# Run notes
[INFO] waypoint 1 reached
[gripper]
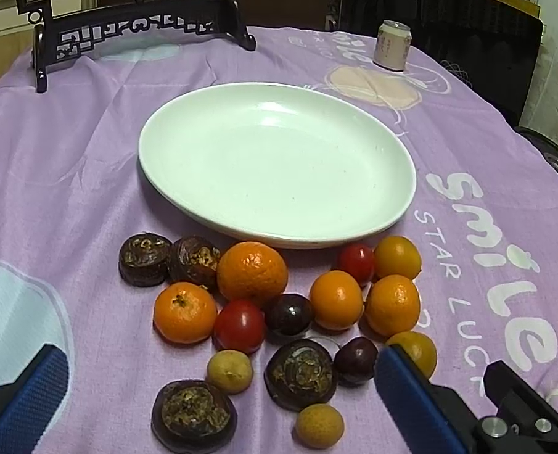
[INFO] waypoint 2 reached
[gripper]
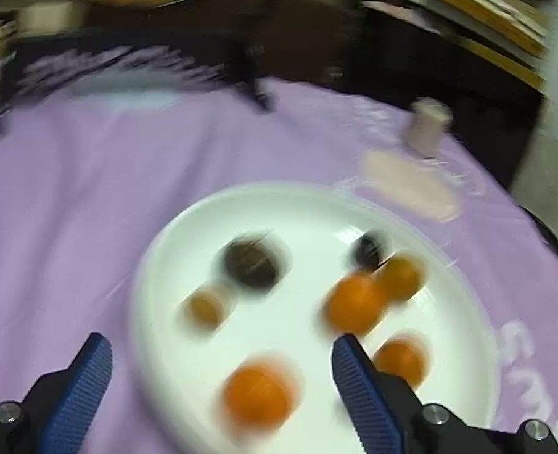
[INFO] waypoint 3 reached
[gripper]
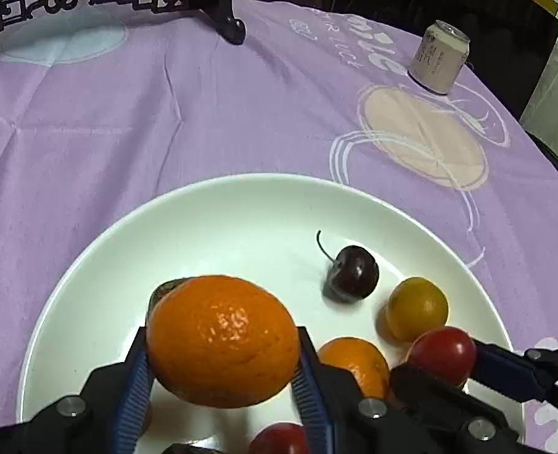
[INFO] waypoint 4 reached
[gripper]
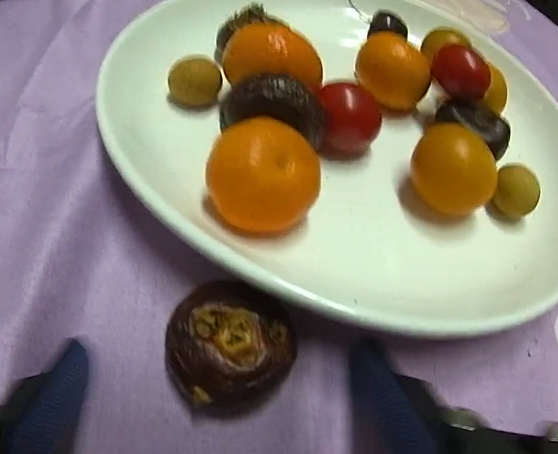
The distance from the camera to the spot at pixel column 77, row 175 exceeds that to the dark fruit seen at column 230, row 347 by 3.6 cm.
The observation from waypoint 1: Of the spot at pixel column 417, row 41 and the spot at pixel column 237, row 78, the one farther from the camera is the spot at pixel column 417, row 41.
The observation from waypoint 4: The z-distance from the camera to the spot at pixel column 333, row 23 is 23.5 cm.
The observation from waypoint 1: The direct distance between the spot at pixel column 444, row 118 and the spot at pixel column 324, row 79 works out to 19.5 cm.
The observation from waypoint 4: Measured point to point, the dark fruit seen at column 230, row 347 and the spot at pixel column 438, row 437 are 5.9 cm apart.
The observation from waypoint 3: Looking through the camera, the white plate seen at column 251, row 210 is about 21.2 cm away.
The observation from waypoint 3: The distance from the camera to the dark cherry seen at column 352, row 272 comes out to 19.8 cm.
